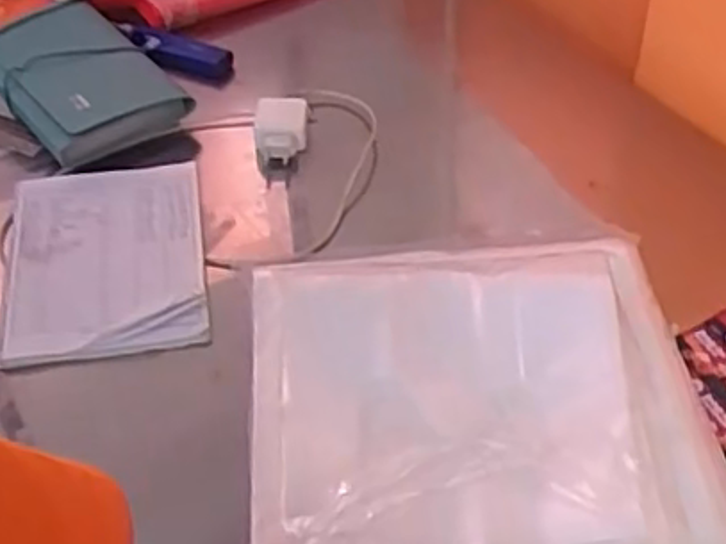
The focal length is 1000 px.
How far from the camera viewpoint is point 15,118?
0.985m

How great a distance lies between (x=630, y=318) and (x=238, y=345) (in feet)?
1.004

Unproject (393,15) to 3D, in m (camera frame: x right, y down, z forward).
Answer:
(0.037, -0.316, 1.215)

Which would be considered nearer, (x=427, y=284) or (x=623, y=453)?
(x=623, y=453)

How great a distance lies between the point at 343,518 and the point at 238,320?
233 millimetres

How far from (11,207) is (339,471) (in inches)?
17.61

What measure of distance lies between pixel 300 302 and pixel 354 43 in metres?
0.532

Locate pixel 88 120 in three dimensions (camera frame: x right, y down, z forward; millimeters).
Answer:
(-256, -141, 933)

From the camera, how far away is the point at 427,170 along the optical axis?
0.961m

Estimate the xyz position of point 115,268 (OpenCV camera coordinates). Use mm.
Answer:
(-210, -3, 853)

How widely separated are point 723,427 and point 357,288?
291mm

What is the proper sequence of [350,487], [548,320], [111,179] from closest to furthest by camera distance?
[350,487]
[548,320]
[111,179]

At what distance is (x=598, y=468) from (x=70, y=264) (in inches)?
18.54

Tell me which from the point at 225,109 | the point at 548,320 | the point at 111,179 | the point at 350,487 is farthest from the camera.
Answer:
the point at 225,109

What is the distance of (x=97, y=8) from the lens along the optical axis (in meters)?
1.122

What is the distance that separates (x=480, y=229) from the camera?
2.856ft

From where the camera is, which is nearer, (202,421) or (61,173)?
(202,421)

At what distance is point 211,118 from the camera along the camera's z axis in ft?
3.508

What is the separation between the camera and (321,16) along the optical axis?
1214 mm

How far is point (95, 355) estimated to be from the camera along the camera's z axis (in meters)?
0.799

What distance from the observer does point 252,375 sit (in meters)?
0.752

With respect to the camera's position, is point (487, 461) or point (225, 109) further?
point (225, 109)

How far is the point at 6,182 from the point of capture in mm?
935
